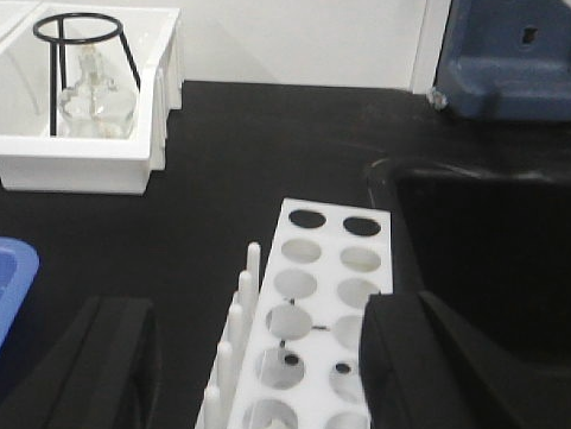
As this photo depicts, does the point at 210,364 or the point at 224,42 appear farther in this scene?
the point at 224,42

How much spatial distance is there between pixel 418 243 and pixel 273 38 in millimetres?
307

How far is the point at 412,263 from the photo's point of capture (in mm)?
483

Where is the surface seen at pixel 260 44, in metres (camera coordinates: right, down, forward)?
(-0.031, -0.214, 0.729)

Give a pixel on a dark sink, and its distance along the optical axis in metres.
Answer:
(513, 258), 0.653 metres

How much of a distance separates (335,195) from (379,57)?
26.9 centimetres

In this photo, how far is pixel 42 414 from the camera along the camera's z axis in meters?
0.083

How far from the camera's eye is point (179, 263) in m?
0.466

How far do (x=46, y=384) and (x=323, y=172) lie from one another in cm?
50.7

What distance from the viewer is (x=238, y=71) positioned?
751 mm

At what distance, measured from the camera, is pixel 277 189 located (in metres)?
0.558

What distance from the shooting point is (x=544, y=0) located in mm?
672

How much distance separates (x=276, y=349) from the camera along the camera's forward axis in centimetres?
27.9

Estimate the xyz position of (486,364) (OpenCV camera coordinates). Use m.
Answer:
(0.030, 0.022, 0.091)

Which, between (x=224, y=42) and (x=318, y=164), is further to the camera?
(x=224, y=42)

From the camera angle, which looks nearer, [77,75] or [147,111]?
[147,111]

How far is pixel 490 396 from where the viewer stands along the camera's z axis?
84 mm

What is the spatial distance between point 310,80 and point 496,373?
699 millimetres
